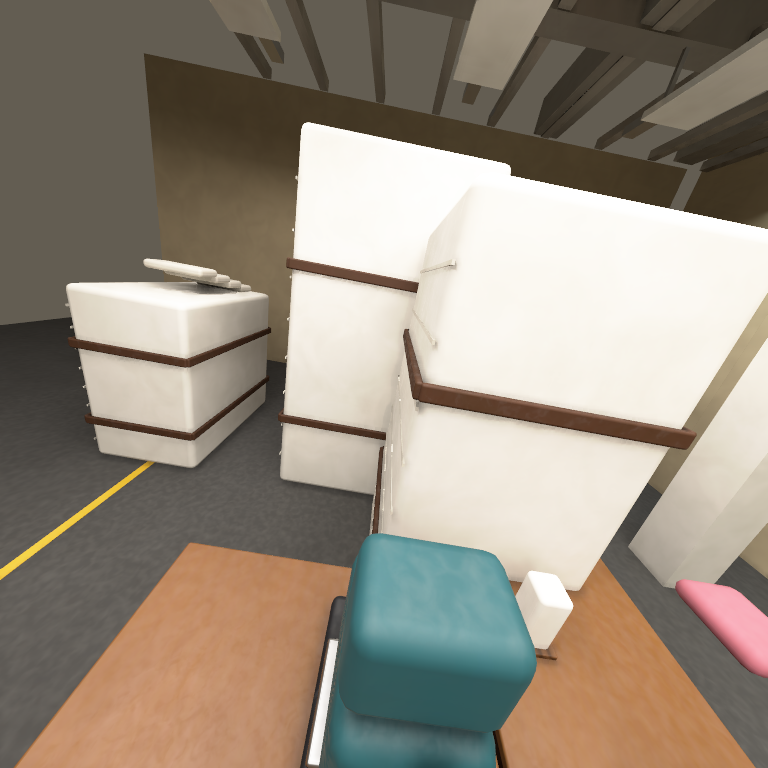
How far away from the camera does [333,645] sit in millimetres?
820

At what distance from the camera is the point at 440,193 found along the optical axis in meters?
1.74

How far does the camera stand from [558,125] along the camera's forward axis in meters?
3.24

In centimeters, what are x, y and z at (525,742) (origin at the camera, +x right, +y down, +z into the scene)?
(40.6, 103.0, 80.6)

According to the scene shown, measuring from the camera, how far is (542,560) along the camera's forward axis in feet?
4.00

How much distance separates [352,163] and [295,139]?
12.053 feet

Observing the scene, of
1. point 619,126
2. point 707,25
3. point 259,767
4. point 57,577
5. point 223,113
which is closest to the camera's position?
point 259,767

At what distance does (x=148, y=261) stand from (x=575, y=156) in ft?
18.75

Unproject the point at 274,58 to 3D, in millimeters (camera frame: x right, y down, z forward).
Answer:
(-884, -2628, 2264)

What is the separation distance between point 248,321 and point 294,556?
7.450ft

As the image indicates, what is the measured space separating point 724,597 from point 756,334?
10.484 feet

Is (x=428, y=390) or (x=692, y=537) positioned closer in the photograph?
(x=428, y=390)

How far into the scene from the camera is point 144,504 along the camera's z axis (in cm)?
209.4

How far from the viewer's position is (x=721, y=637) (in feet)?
3.79

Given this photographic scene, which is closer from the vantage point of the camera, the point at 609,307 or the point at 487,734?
the point at 487,734

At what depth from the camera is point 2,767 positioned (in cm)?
101.4

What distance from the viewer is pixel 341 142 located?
166.5cm

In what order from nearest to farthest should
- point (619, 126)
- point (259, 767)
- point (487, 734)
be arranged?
point (487, 734)
point (259, 767)
point (619, 126)

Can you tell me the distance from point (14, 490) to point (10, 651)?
1278mm

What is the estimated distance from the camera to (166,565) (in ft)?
5.69

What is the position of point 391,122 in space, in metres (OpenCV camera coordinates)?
(0.111, -3.865, 4.145)

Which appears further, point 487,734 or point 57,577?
point 57,577

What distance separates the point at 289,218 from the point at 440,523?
5.11 metres
